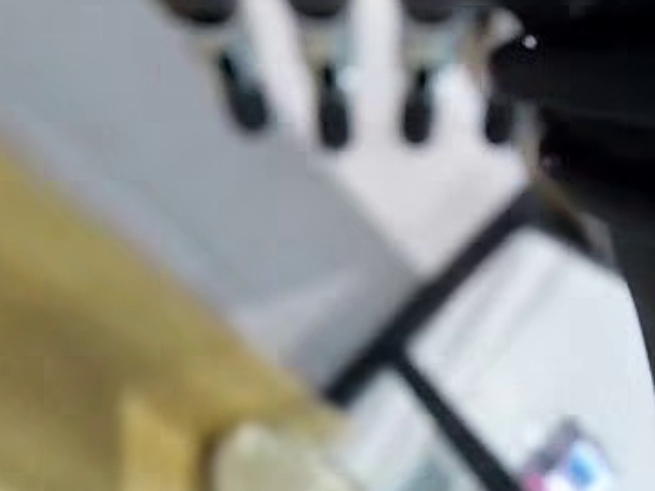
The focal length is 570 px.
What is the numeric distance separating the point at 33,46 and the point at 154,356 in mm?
263

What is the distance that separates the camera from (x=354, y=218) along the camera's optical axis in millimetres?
651

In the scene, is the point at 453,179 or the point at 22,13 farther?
the point at 453,179

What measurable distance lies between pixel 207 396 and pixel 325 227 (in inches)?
8.39

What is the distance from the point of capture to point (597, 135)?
0.074m

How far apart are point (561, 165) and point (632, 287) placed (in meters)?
0.026

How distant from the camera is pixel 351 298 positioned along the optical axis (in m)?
0.692

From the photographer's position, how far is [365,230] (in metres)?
0.663

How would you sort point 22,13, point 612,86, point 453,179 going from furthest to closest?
1. point 453,179
2. point 22,13
3. point 612,86

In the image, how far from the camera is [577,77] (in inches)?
2.53

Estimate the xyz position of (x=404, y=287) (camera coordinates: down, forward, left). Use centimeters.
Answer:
(5.3, 71.5, -9.8)

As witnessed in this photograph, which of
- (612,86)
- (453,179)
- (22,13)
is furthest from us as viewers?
(453,179)

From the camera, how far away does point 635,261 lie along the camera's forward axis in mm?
83

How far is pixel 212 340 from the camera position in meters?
0.533

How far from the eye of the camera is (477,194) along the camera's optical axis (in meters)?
0.698

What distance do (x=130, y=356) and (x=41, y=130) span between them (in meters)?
0.198

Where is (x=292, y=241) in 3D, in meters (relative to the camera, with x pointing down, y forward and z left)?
(-0.004, 0.634, 0.036)

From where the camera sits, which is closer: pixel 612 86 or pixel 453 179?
pixel 612 86

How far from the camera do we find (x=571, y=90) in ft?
0.216

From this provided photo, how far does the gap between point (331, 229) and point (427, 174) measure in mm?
133

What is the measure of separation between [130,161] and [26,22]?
127 millimetres

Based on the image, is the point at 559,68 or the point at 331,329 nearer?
the point at 559,68

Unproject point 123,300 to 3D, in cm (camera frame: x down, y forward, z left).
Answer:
(4.4, 48.6, 16.1)
